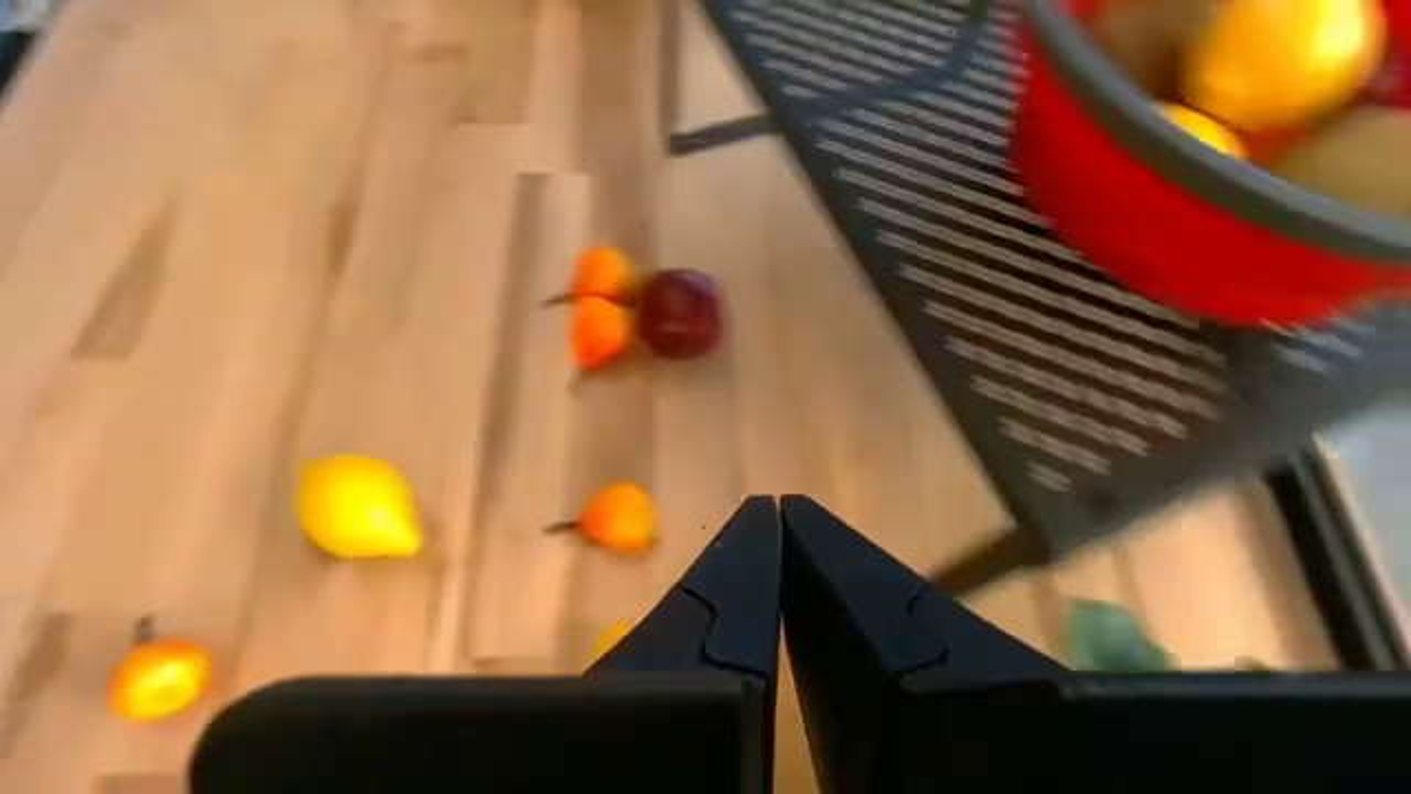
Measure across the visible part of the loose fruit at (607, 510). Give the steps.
Physical size ≈ 2.9 cm
Edges: (598, 543), (617, 482)
Size in the image = √((617 - 598)² + (543 - 482)²) = 64 px
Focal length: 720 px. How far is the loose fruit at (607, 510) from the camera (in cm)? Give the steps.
Depth = focal length · physical size / size in the image = 720 · 2.9 / 64 = 32.6 cm
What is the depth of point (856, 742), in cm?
6.8
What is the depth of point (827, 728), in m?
0.08
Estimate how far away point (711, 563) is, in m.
0.08
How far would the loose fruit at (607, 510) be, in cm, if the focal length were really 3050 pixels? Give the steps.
Depth = focal length · physical size / size in the image = 3050 · 2.9 / 64 = 138.2 cm
